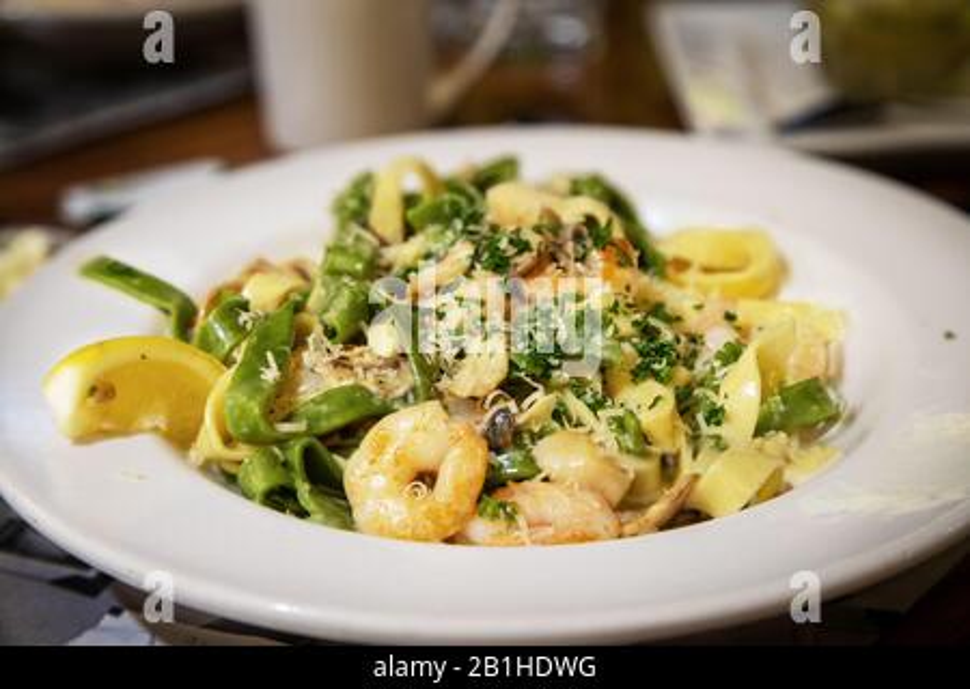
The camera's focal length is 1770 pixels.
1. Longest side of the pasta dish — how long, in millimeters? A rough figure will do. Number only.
225
